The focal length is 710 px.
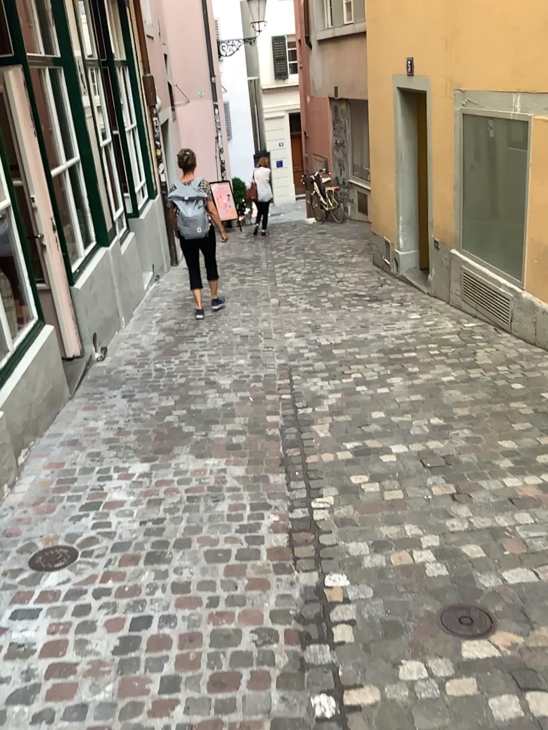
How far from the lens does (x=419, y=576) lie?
257 centimetres

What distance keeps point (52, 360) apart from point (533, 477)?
9.64ft

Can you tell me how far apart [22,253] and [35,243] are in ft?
0.74

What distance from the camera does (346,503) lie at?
3157 millimetres

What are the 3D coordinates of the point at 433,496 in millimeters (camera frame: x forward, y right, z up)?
(3145, 698, -580)

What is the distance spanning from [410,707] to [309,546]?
912mm

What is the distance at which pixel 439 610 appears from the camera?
237cm

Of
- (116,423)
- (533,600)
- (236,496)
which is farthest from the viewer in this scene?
(116,423)

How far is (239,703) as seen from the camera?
201cm

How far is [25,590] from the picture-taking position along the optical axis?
257 centimetres

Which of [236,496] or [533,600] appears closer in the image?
[533,600]

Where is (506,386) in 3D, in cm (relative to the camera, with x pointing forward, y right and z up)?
(441, 143, -13)

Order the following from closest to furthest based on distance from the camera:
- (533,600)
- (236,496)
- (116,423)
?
1. (533,600)
2. (236,496)
3. (116,423)

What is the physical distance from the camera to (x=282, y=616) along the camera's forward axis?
2392 millimetres

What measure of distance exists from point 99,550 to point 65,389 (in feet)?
7.21

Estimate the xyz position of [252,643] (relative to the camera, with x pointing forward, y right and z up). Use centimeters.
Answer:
(226, -7, -89)

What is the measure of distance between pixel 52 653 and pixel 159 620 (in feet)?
1.16

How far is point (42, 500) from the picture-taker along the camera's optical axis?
329 centimetres

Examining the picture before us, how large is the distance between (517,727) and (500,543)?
0.92m

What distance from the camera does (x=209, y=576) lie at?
8.64 ft

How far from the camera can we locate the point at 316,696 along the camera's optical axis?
2.03 metres
